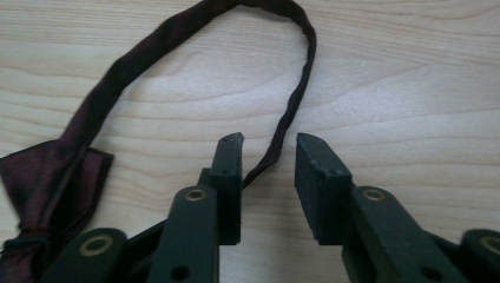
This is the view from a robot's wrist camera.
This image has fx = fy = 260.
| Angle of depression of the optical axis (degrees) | 80 |
